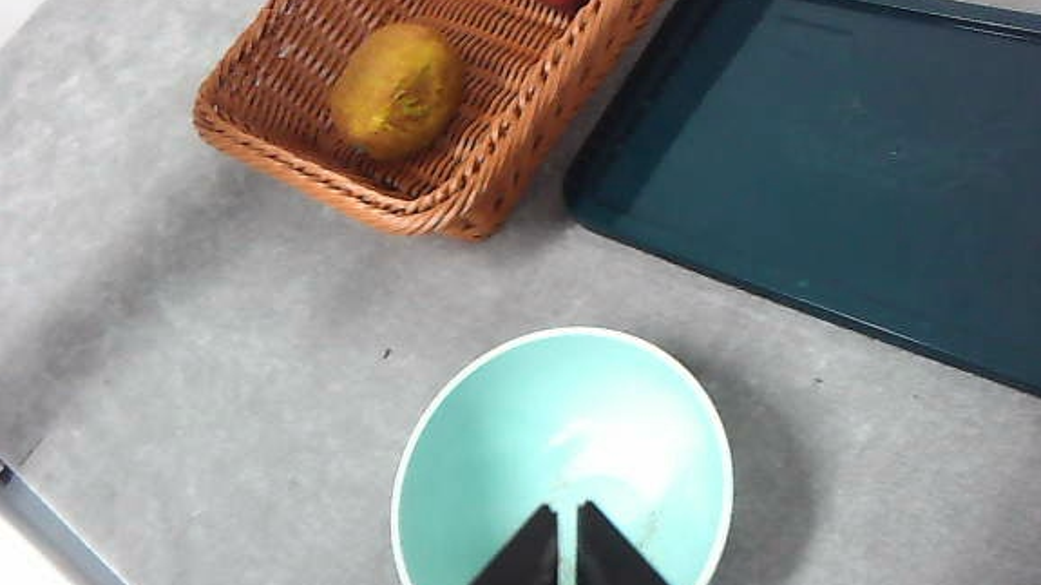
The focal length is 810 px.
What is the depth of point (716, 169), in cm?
37.2
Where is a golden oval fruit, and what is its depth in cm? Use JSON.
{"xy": [399, 87], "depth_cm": 38.9}
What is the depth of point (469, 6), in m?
0.465
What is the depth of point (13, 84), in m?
0.608
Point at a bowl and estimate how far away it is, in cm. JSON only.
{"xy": [563, 482], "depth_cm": 32.9}
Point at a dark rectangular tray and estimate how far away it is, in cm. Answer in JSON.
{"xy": [873, 156], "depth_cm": 34.8}
